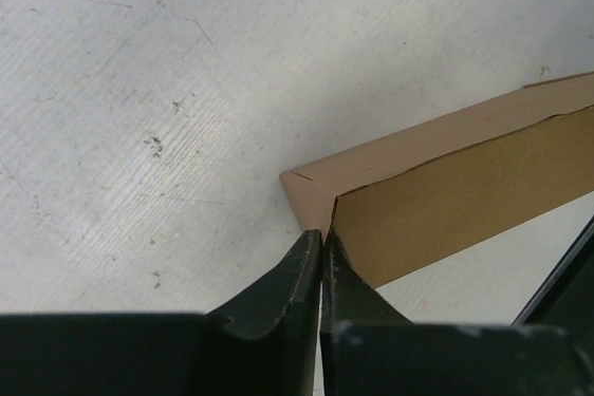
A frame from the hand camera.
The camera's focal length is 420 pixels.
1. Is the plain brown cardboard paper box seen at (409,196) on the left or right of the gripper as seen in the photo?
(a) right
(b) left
a
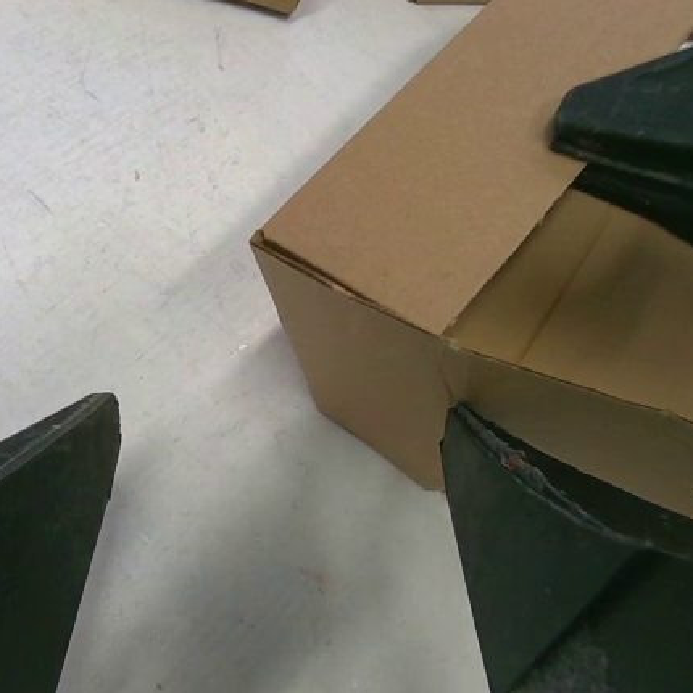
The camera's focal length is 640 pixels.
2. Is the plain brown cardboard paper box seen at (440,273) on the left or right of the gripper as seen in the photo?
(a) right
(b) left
a
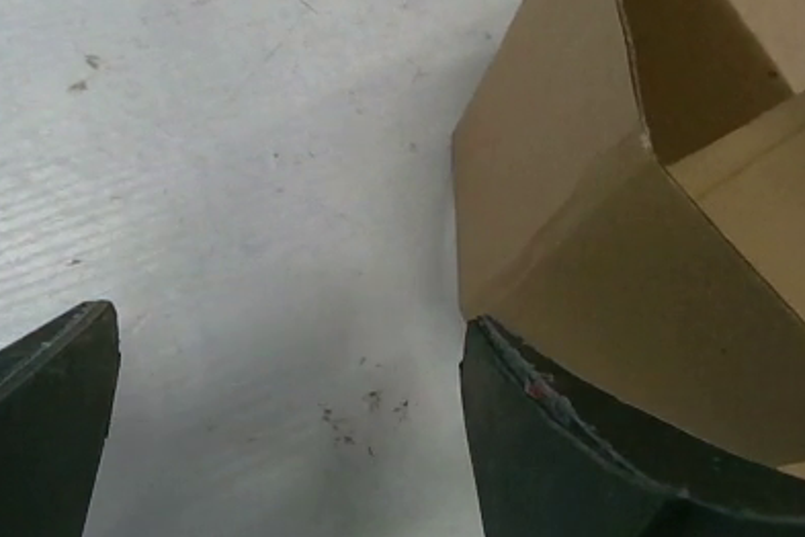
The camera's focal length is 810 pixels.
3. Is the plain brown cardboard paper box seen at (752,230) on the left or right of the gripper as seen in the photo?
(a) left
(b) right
b
